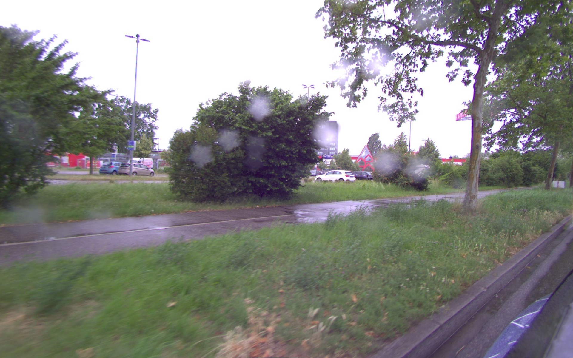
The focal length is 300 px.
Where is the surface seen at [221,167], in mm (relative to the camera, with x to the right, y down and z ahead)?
(-2221, -275, 10806)

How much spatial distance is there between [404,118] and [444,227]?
6.59m

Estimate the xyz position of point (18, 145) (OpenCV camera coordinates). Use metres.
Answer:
(-6.85, -0.75, 7.66)

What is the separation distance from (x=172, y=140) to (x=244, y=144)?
276cm

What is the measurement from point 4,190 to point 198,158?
17.4ft

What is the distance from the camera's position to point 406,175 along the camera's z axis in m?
22.0

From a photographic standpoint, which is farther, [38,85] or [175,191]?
[175,191]

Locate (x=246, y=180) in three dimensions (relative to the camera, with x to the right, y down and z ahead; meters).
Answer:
(-1.51, 0.18, 12.27)

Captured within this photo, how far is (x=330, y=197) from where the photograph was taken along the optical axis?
15171 mm

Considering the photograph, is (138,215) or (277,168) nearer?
(138,215)

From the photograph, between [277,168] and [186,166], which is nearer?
[186,166]

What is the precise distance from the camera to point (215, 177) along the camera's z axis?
1086 cm

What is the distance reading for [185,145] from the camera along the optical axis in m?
11.1

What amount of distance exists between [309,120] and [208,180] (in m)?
4.88

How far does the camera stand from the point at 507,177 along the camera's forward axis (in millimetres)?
35455

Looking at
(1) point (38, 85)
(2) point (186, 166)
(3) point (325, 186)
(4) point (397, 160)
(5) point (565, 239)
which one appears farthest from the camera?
(4) point (397, 160)

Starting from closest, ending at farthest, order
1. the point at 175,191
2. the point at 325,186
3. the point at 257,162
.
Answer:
the point at 175,191
the point at 257,162
the point at 325,186

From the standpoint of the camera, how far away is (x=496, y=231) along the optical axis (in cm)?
648

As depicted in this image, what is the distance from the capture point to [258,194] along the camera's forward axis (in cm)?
1368

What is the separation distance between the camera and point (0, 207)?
26.3 feet

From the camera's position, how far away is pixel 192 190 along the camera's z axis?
10.6m

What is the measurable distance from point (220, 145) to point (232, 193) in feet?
8.44

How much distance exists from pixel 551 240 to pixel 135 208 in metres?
10.3
